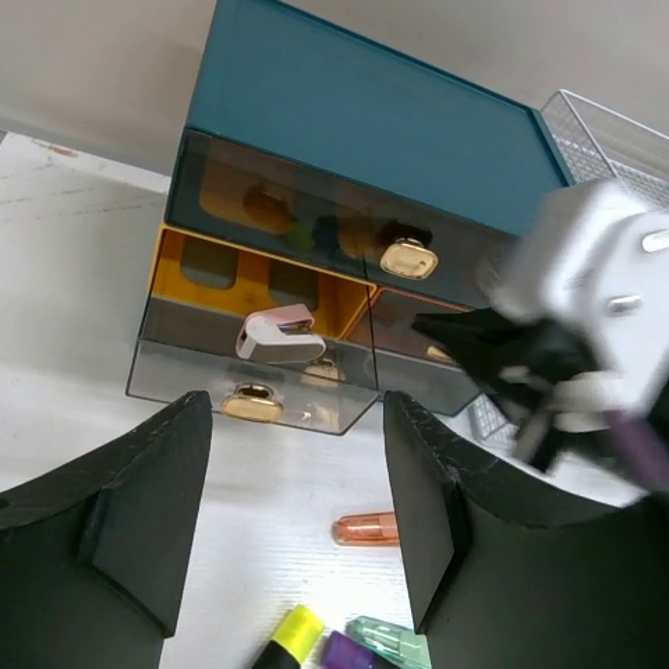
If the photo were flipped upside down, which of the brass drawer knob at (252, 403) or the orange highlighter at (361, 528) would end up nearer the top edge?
the orange highlighter
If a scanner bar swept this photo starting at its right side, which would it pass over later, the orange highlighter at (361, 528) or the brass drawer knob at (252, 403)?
the brass drawer knob
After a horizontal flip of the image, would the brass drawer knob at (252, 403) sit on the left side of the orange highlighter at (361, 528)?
no
